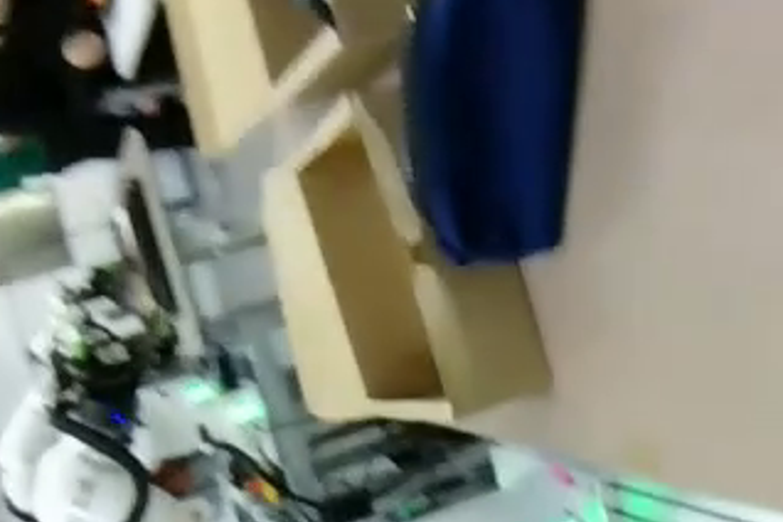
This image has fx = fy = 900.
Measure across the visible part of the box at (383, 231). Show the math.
Real size ≈ 24.8 cm
Edges: (346, 100), (438, 422)
Size in the image = √((438 − 346)² + (422 − 100)²) = 335 px
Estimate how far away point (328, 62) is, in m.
0.63
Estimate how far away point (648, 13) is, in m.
0.43
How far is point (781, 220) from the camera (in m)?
0.40
